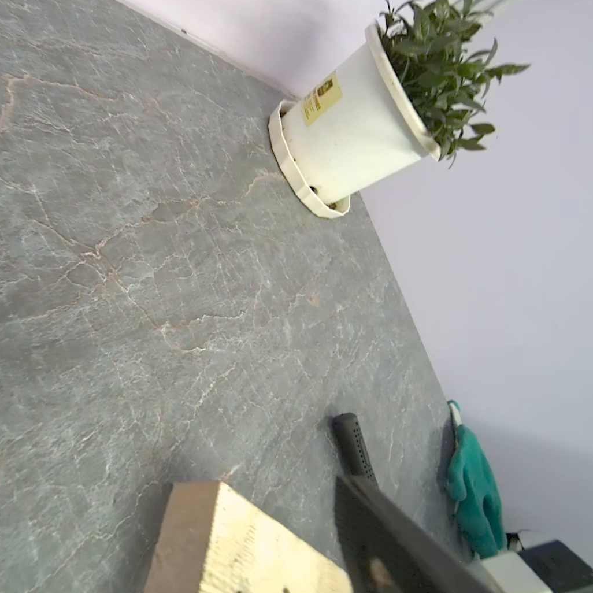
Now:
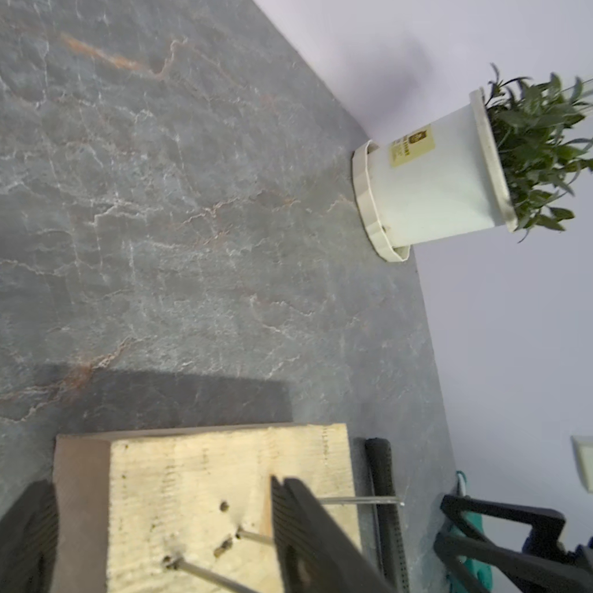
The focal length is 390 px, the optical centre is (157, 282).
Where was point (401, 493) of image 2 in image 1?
[382, 460]
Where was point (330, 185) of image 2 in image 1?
[246, 164]
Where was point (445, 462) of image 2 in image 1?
[432, 397]
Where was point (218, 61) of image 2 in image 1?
[76, 82]
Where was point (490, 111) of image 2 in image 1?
[388, 43]
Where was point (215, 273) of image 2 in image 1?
[110, 320]
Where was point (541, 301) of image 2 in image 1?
[492, 213]
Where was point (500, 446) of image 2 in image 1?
[483, 366]
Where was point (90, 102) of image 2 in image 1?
out of view
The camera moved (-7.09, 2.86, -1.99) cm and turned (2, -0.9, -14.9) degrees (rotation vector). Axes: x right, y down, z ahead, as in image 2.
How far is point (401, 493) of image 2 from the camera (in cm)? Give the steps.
Match in image 1: (382, 460)
Lens distortion: small, but non-square pixels can throw off triangulation
Estimated depth ≈ 41.8 cm
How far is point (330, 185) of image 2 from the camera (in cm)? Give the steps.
Match in image 1: (246, 164)
Lens distortion: small, but non-square pixels can throw off triangulation
Estimated depth ≈ 45.4 cm
